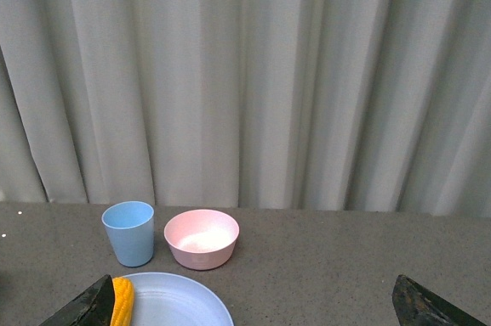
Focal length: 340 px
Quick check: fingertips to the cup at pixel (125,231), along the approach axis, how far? 0.325 meters.
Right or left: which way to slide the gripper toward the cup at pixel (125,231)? Left.
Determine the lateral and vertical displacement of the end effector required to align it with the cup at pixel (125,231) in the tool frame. Left 0.143 meters; down 0.201 meters.
